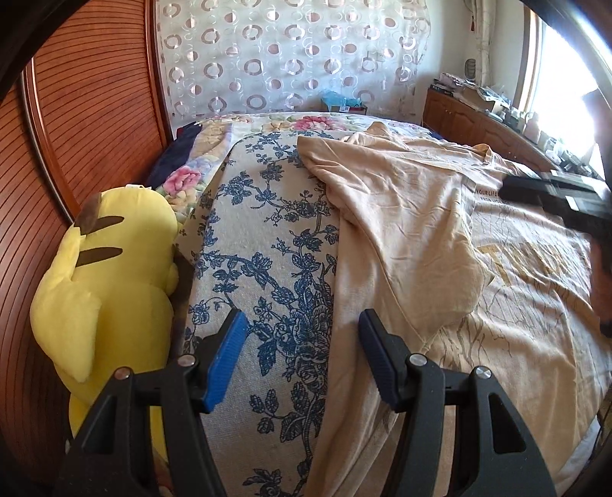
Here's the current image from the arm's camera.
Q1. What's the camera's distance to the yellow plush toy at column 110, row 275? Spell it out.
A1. twenty-five centimetres

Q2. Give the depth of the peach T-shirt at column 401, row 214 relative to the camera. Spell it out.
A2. eighteen centimetres

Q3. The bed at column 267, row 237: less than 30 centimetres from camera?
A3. yes

